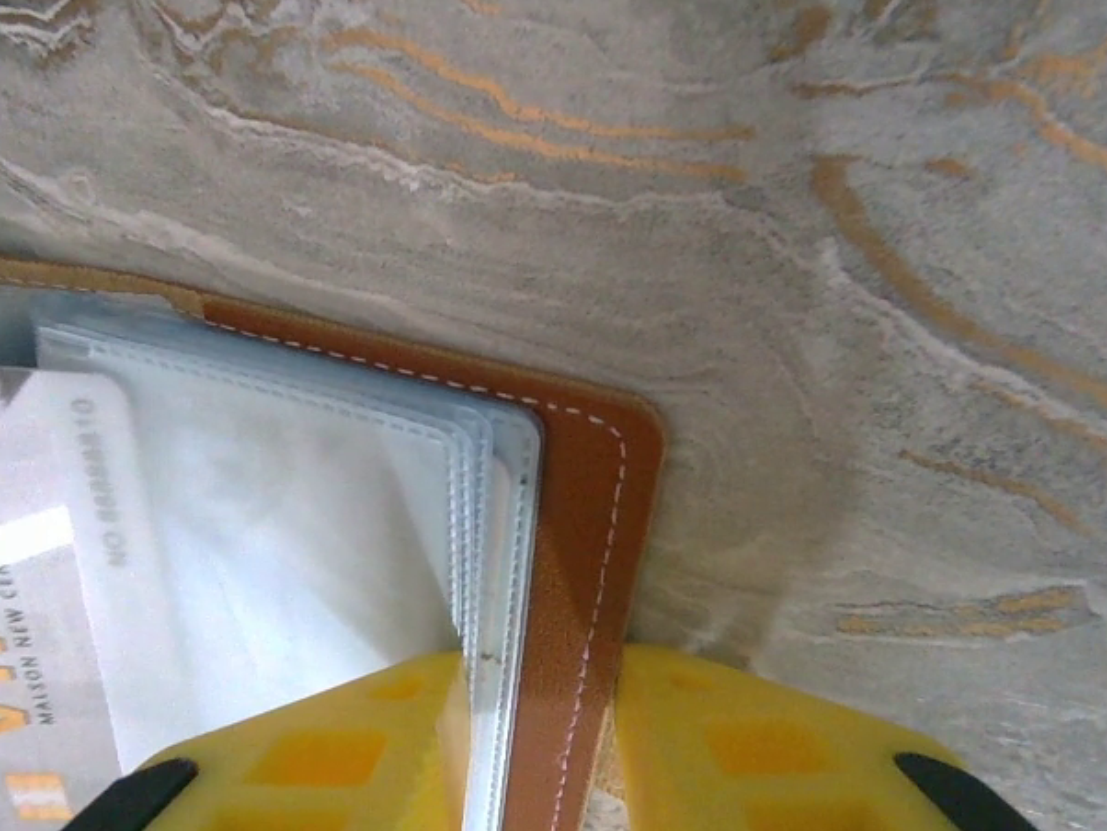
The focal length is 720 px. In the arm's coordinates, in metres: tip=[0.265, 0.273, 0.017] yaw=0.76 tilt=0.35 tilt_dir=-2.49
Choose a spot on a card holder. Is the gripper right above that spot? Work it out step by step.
Card holder: at (591, 504)
Where the gripper would land: (545, 680)
Offset right in the picture ≈ 0.006 m
Offset up in the picture ≈ 0.028 m
Picture right, in the arm's axes = (cos(yaw), sin(yaw)) = (cos(0.76), sin(0.76)) = (0.725, 0.689)
Picture up, in the arm's axes = (-sin(yaw), cos(yaw)) = (-0.689, 0.725)
Move = offset right · picture right + offset up · picture up = 0.006 · (0.725, 0.689) + 0.028 · (-0.689, 0.725) = (-0.015, 0.024) m
Goal = tip + move = (0.265, 0.273) + (-0.015, 0.024) = (0.250, 0.297) m
Distance to move = √((-0.015)² + 0.024²) = 0.028 m
Lined up (within 0.02 m)? 0.028 ≥ 0.02, so no
